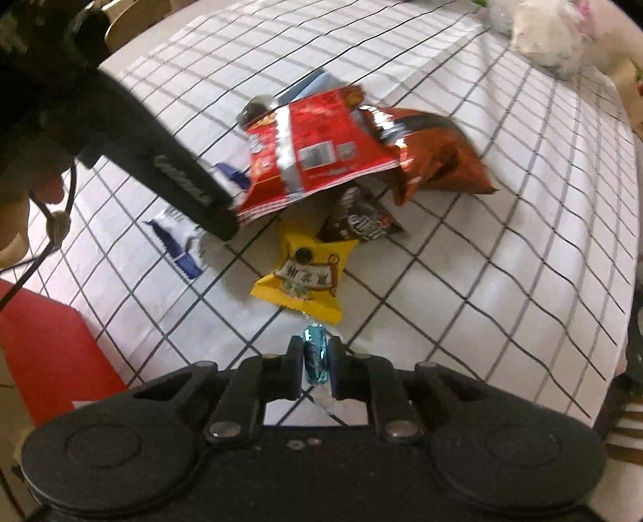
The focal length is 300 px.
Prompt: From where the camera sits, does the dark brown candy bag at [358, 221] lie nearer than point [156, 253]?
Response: yes

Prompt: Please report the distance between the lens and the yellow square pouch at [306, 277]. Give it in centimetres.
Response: 17.1 cm

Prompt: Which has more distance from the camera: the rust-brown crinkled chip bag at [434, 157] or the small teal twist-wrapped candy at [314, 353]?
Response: the rust-brown crinkled chip bag

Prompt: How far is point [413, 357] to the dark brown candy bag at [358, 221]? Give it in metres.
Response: 0.092 m

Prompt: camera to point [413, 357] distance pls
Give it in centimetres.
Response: 17.7 cm

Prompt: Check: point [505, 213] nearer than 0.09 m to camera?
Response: no

